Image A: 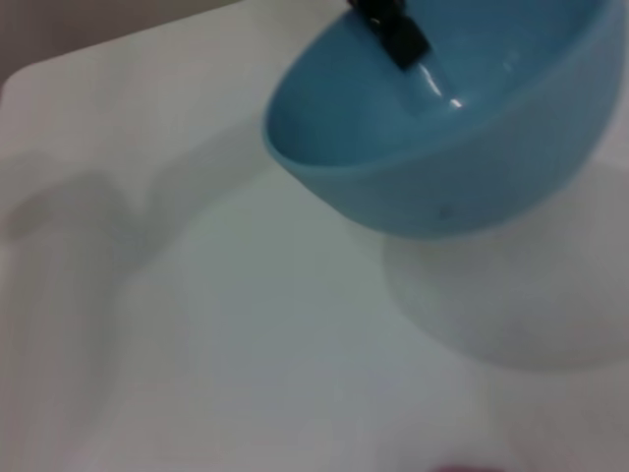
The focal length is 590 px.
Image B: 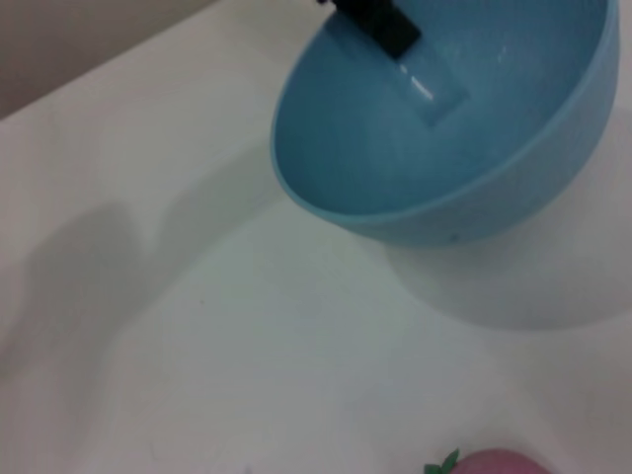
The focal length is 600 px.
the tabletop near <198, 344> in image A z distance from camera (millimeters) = 318
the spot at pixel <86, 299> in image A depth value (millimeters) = 353
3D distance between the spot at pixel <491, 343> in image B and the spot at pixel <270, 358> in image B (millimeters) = 105
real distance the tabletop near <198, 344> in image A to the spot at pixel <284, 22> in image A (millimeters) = 339
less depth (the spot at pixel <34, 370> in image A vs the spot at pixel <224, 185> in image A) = spot at pixel <34, 370> in image A
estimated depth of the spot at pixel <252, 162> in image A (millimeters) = 414
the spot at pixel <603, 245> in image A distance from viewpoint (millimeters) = 319
